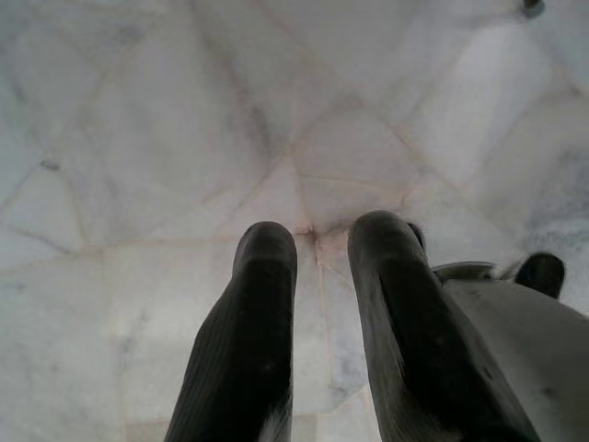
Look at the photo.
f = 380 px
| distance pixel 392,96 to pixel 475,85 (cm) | 13.6 |
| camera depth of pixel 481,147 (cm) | 62.0 |
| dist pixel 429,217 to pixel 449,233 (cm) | 4.3 |
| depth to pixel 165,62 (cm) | 63.1 |
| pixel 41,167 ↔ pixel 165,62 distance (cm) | 28.3 |
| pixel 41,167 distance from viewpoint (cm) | 65.6 |
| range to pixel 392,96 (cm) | 61.9 |
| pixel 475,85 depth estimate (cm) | 61.4 |
